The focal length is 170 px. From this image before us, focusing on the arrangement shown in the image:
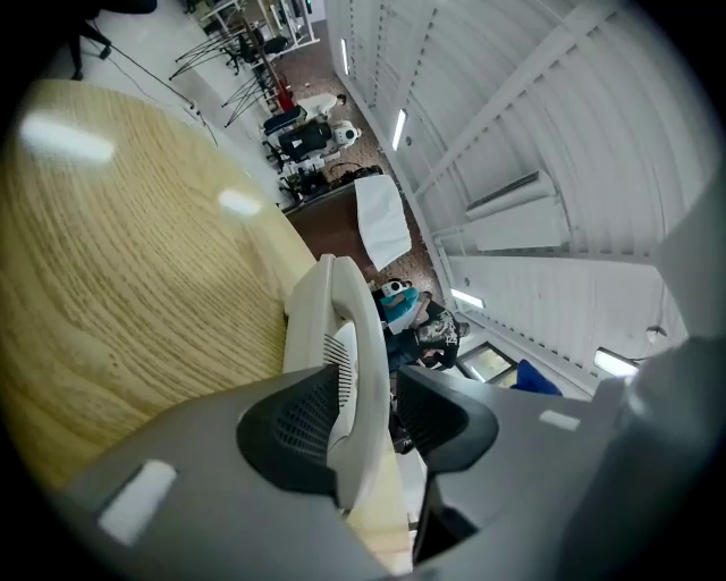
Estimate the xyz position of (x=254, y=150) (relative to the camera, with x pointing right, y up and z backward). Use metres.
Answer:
(-1.603, 1.940, -1.842)

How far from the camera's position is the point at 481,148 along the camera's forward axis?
1.727 m

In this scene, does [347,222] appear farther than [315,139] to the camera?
No

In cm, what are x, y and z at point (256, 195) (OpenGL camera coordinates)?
(-15.6, 12.7, -20.6)

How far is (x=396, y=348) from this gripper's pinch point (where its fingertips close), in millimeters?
1903

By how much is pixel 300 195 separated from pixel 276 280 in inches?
131.98

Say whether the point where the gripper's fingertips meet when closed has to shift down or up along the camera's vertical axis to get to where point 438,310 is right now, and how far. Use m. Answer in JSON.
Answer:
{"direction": "down", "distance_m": 0.263}

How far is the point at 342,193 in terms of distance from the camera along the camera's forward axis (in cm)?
76.1

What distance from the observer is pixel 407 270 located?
433.7cm

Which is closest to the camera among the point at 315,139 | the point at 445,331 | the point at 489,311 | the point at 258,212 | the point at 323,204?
the point at 258,212

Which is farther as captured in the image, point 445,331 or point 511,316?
point 511,316

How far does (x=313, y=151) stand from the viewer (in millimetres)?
2482

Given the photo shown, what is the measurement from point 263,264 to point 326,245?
0.676 meters

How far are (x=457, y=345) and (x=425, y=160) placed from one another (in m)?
3.613

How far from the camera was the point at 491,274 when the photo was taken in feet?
9.045

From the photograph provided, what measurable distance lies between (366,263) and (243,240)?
78.0 centimetres

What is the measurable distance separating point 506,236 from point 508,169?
86.9 centimetres

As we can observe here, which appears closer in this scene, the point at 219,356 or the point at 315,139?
the point at 219,356

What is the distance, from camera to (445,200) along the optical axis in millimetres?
3208

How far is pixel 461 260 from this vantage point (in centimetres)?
360.1

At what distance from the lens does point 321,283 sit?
143mm

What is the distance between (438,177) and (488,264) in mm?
2028

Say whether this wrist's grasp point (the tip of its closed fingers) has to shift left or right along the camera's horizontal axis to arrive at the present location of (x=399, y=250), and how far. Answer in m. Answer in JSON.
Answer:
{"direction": "right", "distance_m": 0.175}

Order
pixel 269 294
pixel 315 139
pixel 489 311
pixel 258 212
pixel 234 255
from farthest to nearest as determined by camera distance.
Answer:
pixel 489 311, pixel 315 139, pixel 258 212, pixel 269 294, pixel 234 255

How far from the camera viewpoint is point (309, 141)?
7.364ft

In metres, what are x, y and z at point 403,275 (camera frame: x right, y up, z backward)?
(0.981, 0.227, -4.344)

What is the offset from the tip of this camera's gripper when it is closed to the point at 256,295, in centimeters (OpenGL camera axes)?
(-11.0, 4.2, -3.6)
